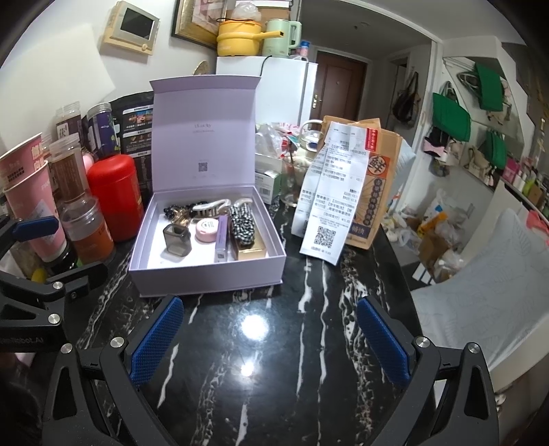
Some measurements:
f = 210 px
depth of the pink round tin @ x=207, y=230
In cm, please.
36.9 centimeters
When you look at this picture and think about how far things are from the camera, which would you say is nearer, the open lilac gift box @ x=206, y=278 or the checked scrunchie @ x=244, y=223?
the open lilac gift box
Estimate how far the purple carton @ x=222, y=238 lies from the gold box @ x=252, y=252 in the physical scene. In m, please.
0.050 meters
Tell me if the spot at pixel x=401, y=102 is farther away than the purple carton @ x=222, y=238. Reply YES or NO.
YES
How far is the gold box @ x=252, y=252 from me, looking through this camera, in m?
0.321 meters
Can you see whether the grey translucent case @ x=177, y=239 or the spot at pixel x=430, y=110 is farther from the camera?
the spot at pixel x=430, y=110
